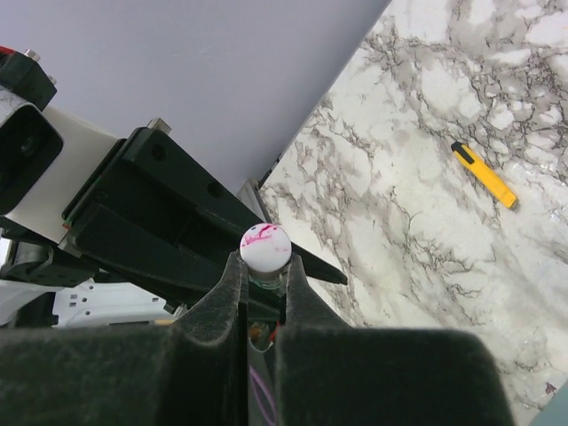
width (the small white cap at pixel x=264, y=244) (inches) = 0.8
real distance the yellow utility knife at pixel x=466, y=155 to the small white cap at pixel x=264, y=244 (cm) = 34.6
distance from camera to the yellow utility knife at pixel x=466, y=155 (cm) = 39.3
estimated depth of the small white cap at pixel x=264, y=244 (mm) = 132
